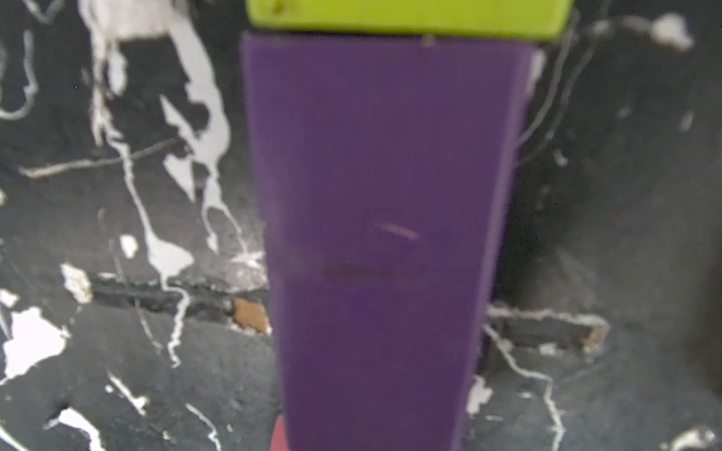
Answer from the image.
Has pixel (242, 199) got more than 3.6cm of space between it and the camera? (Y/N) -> Y.
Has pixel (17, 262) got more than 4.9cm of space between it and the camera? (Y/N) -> Y.
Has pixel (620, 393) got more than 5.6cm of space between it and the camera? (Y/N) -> Y.
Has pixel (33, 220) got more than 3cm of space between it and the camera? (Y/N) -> Y.
